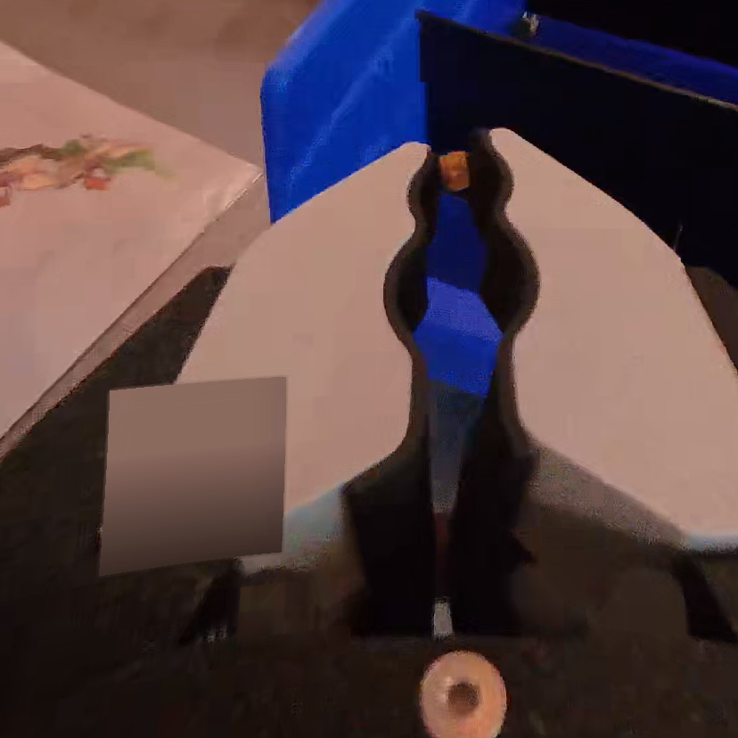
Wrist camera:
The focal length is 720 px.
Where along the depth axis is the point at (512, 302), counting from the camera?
About 3.8 in.
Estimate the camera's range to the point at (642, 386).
About 3.0 in.
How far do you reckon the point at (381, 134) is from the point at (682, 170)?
About 3.5 in.
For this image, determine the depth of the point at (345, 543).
About 3.0 in.
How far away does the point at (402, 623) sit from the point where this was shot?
About 7.8 in.
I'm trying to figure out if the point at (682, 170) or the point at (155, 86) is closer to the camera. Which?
The point at (682, 170).
